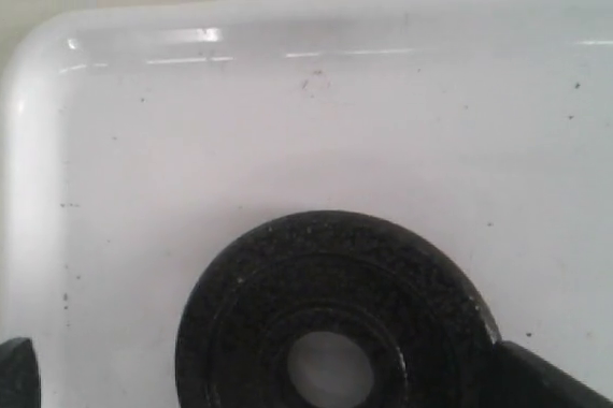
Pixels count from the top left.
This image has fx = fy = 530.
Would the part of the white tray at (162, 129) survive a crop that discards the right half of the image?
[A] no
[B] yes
[B] yes
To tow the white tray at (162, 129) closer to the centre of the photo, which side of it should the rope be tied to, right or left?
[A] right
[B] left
[A] right
